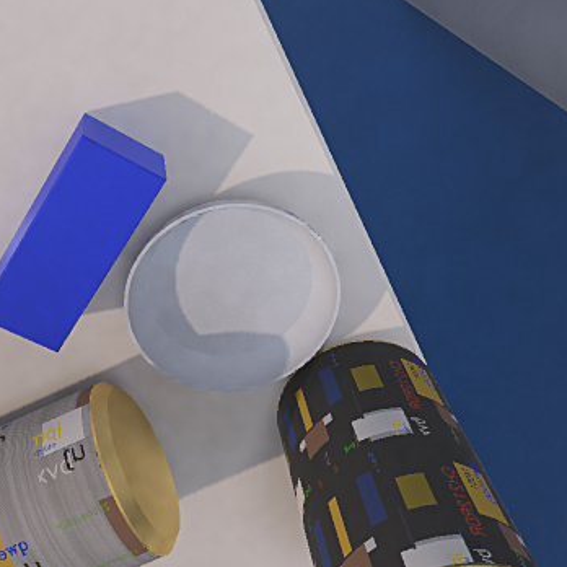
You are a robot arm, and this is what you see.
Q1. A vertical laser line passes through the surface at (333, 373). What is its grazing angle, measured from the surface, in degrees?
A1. 0

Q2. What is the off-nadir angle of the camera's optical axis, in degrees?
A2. 31

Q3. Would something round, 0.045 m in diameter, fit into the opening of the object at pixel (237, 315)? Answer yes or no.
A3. Yes.

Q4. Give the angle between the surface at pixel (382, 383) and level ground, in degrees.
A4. 90

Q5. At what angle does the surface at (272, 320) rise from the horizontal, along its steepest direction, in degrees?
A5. 0

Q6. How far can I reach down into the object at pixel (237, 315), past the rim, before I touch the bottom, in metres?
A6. 0.013

